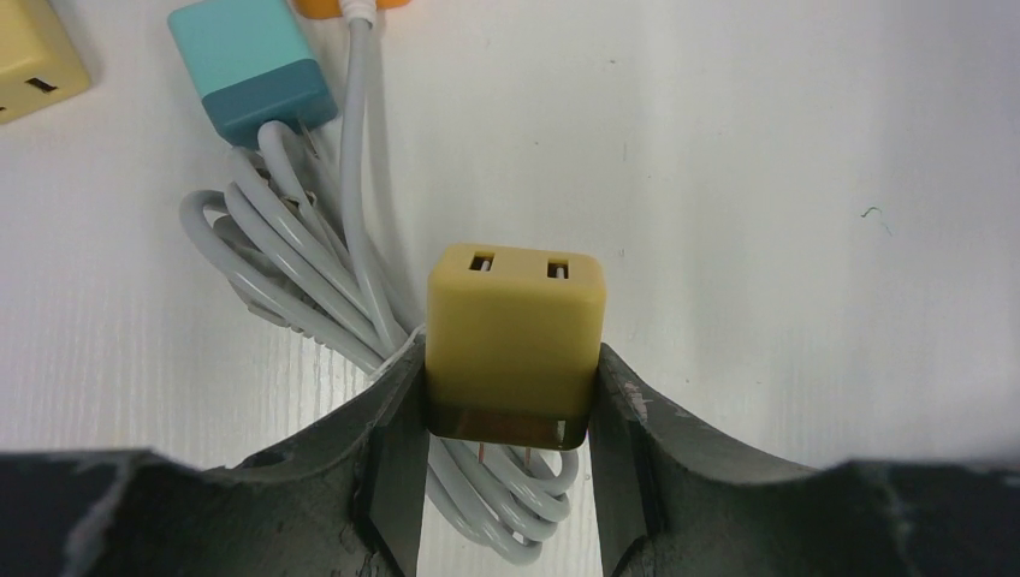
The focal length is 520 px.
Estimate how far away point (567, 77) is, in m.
0.22
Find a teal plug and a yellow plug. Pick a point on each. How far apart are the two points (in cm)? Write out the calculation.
Teal plug: pixel (242, 45), depth ≈ 17.7 cm
Yellow plug: pixel (515, 297), depth ≈ 11.2 cm
Gap in the image plane ≈ 12.7 cm
Depth gap = 17.7 - 11.2 = 6.5 cm
Distance = √(gap in the image plane² + depth gap²) = √(12.7² + 6.5²) = 14.3 cm
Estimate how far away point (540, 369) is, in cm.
11.8
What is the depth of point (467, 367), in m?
0.12
